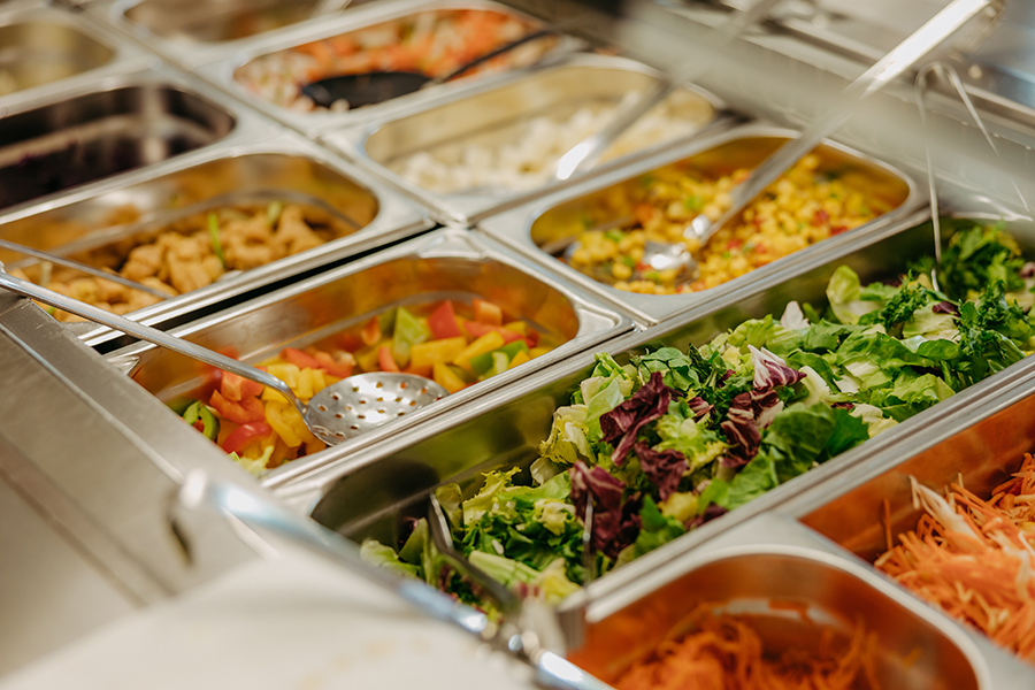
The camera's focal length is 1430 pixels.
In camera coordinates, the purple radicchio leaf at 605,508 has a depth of 0.63 meters.
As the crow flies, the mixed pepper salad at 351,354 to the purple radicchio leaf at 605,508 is 0.22 meters.
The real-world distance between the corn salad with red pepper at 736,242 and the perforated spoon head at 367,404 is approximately 0.27 meters.
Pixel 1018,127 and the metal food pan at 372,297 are 0.37 meters apart.
